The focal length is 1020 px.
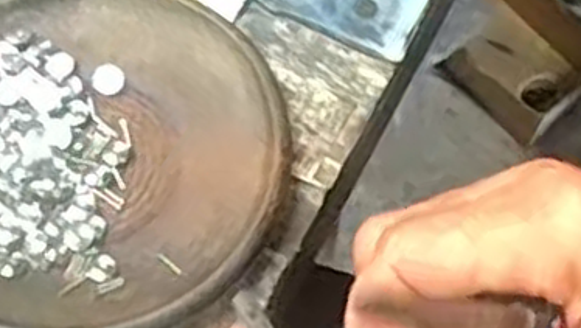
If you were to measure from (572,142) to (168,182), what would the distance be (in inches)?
32.84

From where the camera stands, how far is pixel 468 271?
22.5cm

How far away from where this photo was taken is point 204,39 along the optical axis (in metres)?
0.311

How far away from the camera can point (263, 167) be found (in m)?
0.291

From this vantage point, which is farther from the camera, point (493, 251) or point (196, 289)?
point (196, 289)

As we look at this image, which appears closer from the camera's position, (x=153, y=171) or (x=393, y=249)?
(x=393, y=249)

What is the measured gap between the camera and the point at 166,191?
29.7cm

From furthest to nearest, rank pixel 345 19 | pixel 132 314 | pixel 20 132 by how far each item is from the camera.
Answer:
pixel 345 19
pixel 20 132
pixel 132 314

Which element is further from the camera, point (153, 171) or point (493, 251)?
point (153, 171)

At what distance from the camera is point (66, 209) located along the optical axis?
0.948 ft

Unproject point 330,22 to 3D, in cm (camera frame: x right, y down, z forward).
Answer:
(1.3, -4.5, 32.6)

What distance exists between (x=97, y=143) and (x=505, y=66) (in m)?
0.840

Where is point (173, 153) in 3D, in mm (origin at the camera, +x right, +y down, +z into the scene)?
(-34, -3, 302)

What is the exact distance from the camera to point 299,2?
329 millimetres

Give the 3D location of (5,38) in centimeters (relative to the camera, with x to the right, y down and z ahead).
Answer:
(-8.6, -3.8, 30.9)

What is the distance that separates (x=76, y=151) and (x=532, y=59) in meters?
0.865

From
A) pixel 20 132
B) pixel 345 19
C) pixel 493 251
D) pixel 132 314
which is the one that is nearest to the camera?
pixel 493 251

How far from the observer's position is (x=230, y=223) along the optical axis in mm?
285

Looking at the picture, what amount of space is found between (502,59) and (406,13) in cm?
78.5

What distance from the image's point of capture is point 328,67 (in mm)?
323

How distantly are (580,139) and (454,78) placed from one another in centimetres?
14.7

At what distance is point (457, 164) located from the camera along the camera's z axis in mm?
1048

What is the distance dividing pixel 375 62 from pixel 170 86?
6.5cm
